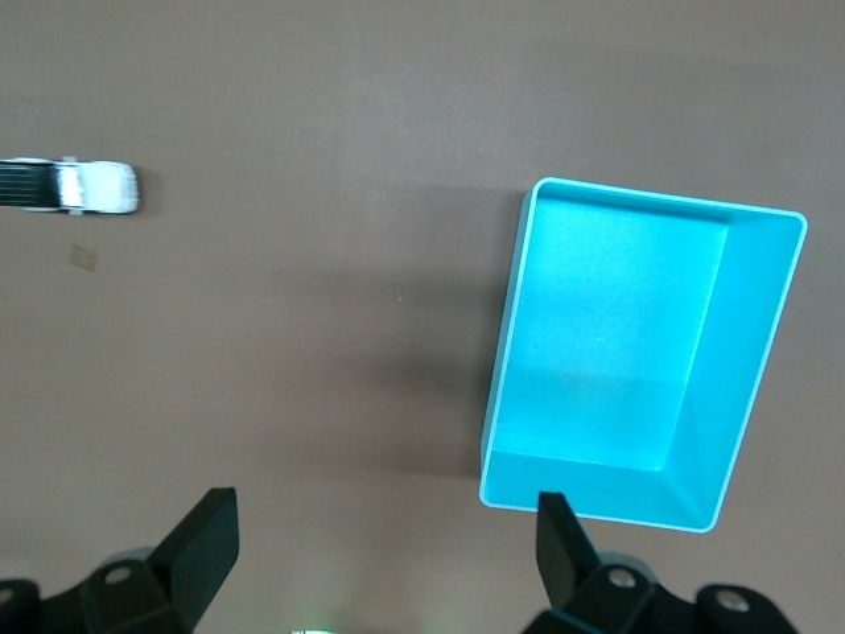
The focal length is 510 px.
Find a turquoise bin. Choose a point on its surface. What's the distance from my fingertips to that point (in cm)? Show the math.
Where the fingertips would meet: at (392, 505), depth ~ 16.4 cm
Turquoise bin: at (647, 296), depth ~ 55.3 cm
Forward = object depth - fingertip depth = 55.3 - 16.4 = 38.9 cm
Right of the fingertips ~ 25.2 cm
Down from the fingertips ~ -8.4 cm
Straight-line distance = sqrt(forward**2 + right**2 + down**2) = sqrt(38.9**2 + 25.2**2 + (-8.4)**2) = 47.1 cm
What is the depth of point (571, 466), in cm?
59.1
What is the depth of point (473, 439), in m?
0.600
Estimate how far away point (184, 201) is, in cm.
54.1
